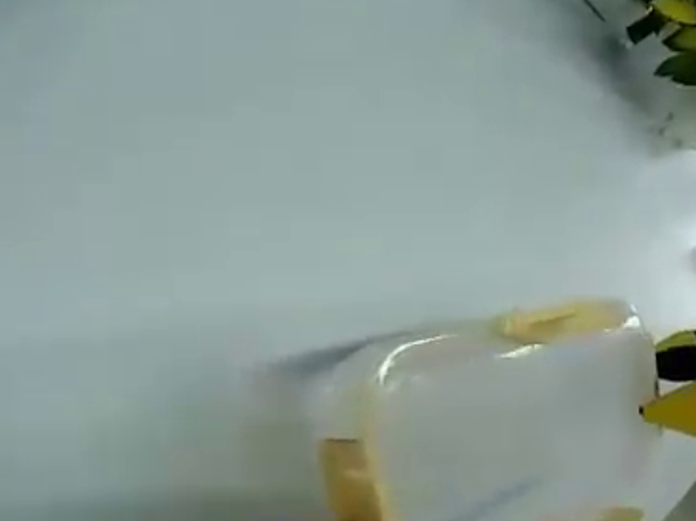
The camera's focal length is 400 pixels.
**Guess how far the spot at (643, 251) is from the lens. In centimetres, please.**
The camera is 31.1 cm from the spot at (643, 251).

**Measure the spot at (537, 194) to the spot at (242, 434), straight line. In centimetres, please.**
Around 24.0 cm.

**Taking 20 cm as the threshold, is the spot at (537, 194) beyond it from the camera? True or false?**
true

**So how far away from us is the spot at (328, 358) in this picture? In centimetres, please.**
Looks like 17.7 cm.

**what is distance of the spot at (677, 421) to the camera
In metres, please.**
That's 0.126 m.

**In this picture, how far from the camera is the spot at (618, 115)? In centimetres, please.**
It's about 36.7 cm away.

